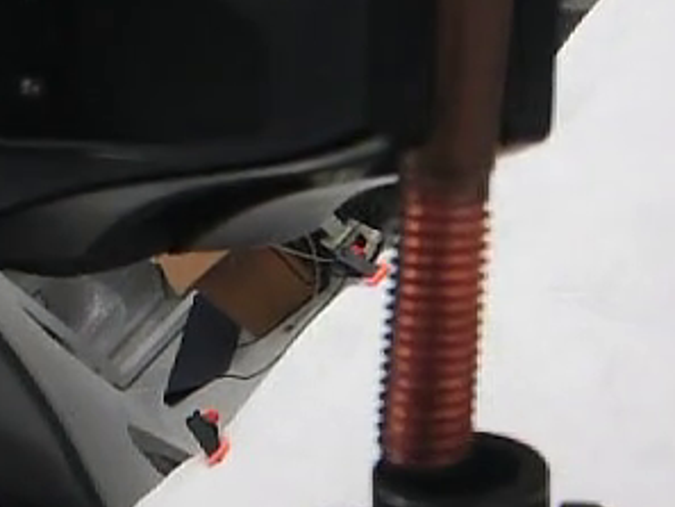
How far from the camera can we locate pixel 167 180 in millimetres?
115

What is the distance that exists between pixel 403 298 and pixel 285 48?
0.083 ft

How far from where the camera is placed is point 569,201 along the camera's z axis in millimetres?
637

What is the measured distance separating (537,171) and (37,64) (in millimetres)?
589

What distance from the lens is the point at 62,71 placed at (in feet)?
0.39

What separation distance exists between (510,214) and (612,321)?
6.22 inches

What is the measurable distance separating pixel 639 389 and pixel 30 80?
398 mm

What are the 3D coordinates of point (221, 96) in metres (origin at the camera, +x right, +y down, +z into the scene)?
(-0.011, -0.015, 0.109)

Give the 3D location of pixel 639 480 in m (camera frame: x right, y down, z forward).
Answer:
(0.119, 0.090, 0.432)

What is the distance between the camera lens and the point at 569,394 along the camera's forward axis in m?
0.51

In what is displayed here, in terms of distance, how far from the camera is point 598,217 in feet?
1.98

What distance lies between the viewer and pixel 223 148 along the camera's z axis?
109 millimetres

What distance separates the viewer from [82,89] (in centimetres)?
11.8

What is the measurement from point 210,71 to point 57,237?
3.4cm

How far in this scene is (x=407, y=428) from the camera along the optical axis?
0.339 feet

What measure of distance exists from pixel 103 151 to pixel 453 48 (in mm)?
39

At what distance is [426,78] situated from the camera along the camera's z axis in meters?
0.10

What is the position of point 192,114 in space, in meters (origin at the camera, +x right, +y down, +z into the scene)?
(-0.014, -0.013, 0.111)
